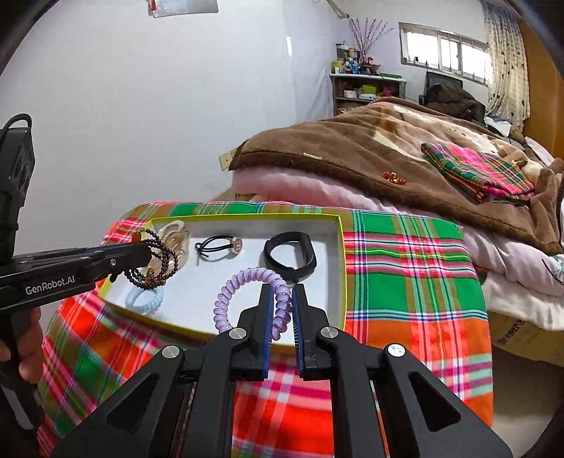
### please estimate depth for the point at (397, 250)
0.229 meters

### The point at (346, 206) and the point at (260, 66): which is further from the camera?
The point at (260, 66)

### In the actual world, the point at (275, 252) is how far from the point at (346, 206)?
0.194 meters

